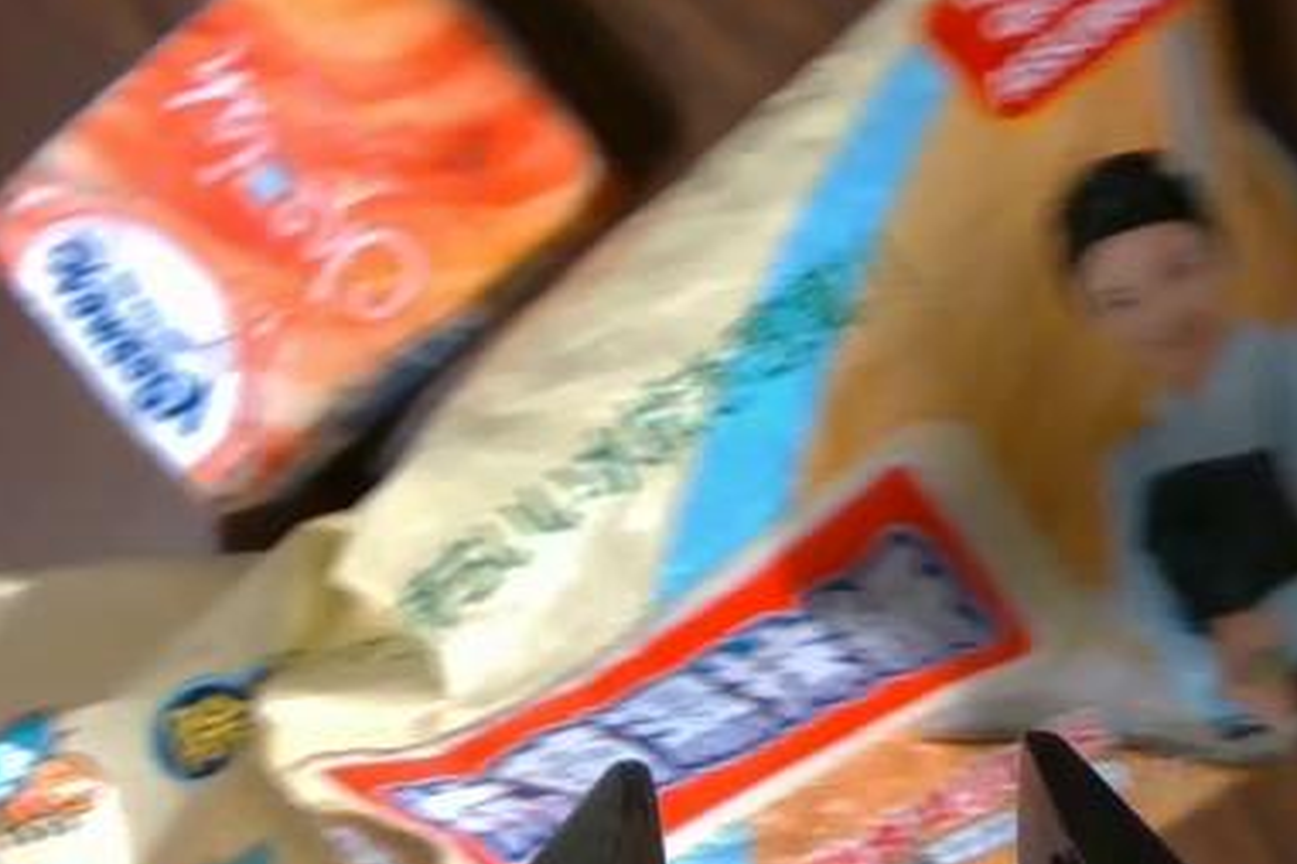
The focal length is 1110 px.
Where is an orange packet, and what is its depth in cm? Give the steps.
Position in the image: (254, 237)
Edge pixels: (93, 383), (489, 32)
Size in pixels = sqrt((489 - 93)**2 + (383 - 32)**2) = 529 px
Actual size ~ 6.9 cm
Depth = focal length * actual size / size in pixels = 1110 * 6.9 / 529 = 14.5 cm
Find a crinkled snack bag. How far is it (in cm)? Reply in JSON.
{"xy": [923, 469], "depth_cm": 11.9}
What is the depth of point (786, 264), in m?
0.12
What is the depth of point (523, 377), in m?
0.12
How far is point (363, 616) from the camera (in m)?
0.13
